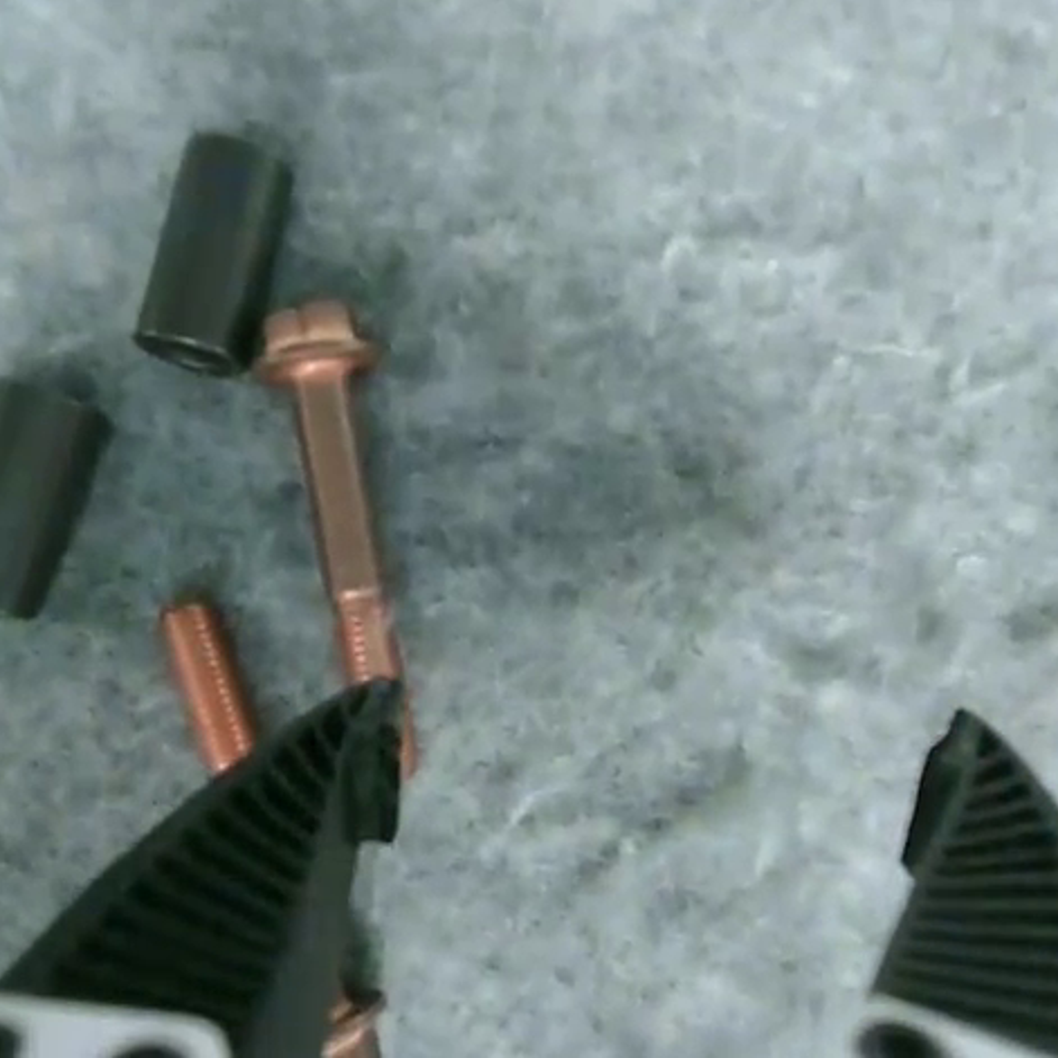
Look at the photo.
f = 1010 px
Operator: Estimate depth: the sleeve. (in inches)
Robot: about 6.1 inches
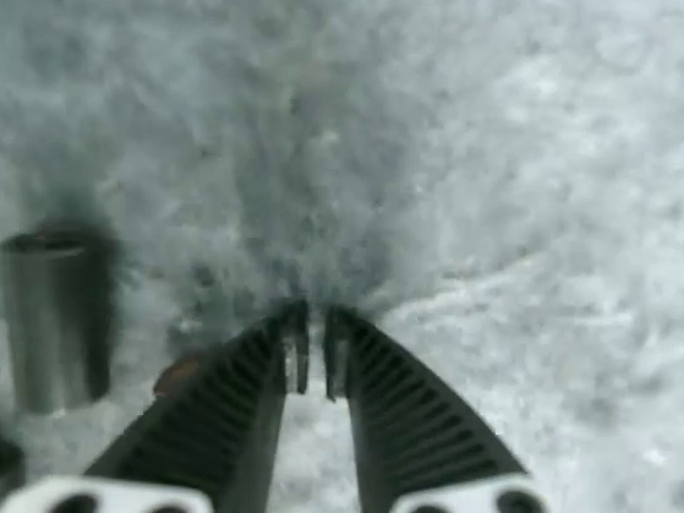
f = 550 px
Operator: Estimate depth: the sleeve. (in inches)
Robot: about 4.3 inches
